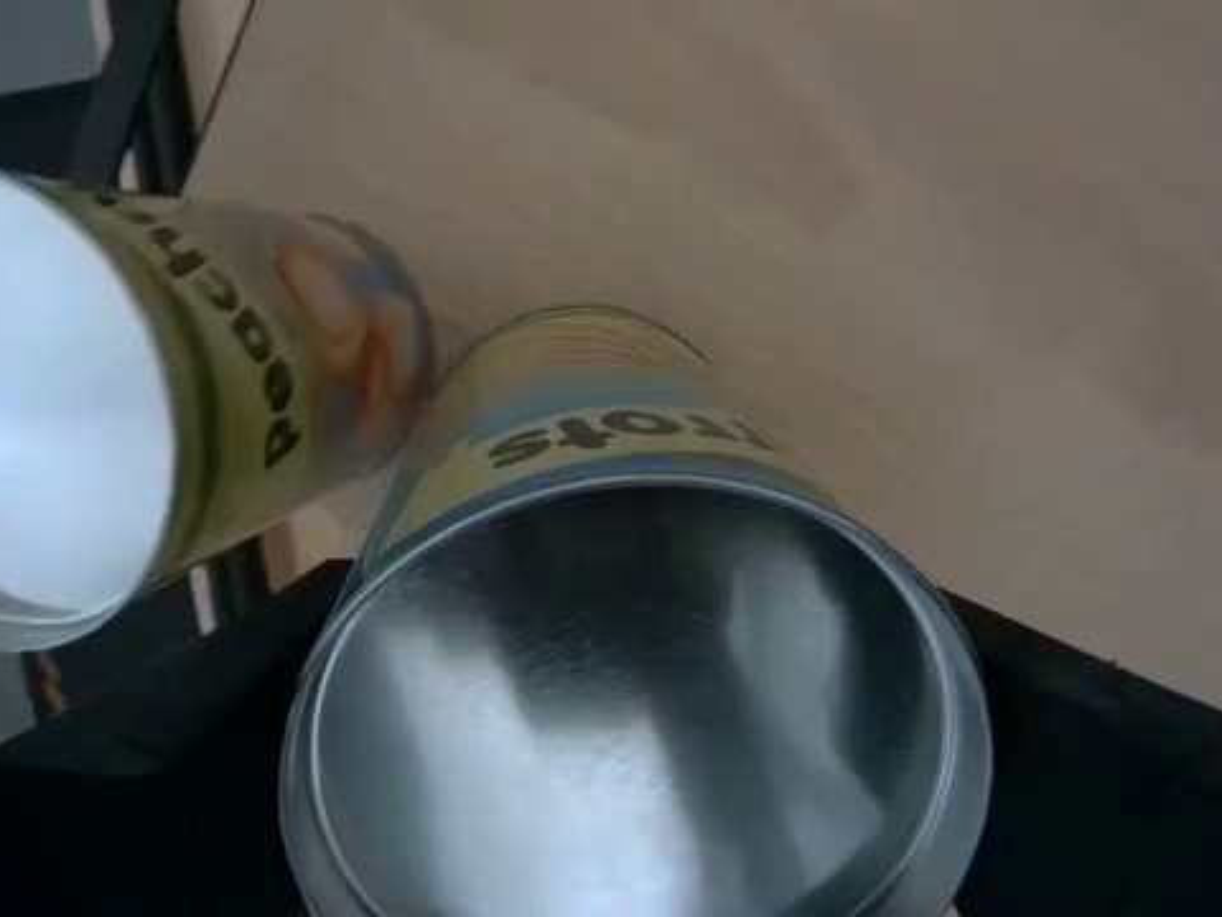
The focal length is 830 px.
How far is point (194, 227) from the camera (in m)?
0.116
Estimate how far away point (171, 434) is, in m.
0.097
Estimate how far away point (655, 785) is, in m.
0.080
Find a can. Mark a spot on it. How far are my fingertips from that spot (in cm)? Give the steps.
Where the fingertips would meet: pixel (632, 610), depth ~ 11.0 cm
Can: pixel (637, 714), depth ~ 8.1 cm
Forward = object depth - fingertip depth = 8.1 - 11.0 = -2.9 cm
Right of the fingertips ~ -0.2 cm
Down from the fingertips ~ 0.5 cm
Distance = sqrt(forward**2 + right**2 + down**2) = sqrt((-2.9)**2 + (-0.2)**2 + 0.5**2) = 2.9 cm
